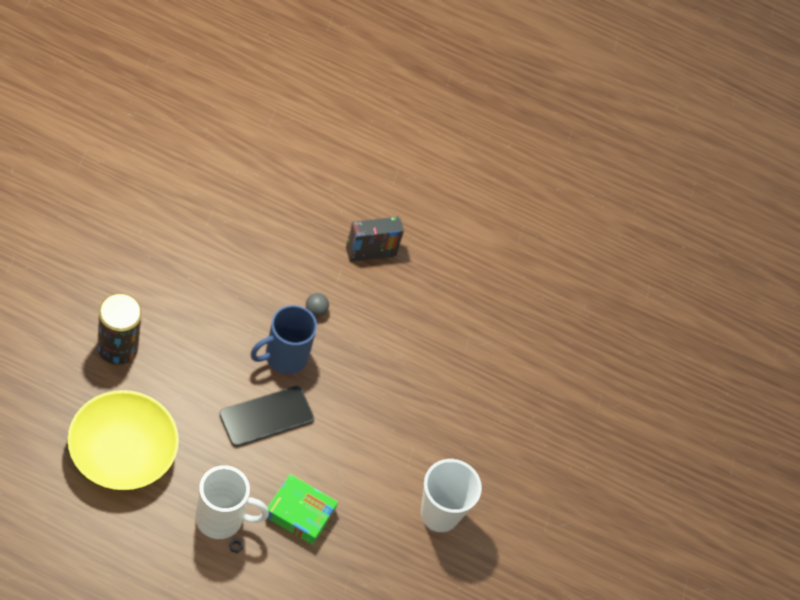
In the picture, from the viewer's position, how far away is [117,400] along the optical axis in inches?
116.35

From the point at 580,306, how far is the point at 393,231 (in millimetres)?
354

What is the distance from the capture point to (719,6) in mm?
3609

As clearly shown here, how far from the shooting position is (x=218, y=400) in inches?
118.72

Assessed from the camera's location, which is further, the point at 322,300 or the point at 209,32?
the point at 209,32

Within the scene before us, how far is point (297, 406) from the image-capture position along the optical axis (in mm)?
3024

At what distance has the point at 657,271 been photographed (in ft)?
10.758

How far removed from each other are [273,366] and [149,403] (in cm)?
21.9

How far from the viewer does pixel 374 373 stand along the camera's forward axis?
308.6 centimetres

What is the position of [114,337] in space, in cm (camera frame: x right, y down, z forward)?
(-44.6, 5.9, 293.5)

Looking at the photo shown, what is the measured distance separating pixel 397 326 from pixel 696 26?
35.90 inches

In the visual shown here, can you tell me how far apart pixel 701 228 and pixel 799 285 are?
19.9 centimetres

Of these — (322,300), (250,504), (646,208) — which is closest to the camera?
(250,504)

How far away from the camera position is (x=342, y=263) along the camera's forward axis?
3182 millimetres

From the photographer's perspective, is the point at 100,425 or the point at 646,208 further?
the point at 646,208

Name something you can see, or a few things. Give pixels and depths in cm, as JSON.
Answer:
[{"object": "cup", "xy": [448, 494], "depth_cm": 298.0}, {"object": "ball", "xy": [317, 304], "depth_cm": 309.0}]

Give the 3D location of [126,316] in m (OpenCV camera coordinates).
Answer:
(-0.426, 0.026, 2.925)

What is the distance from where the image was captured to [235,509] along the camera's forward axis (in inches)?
110.69
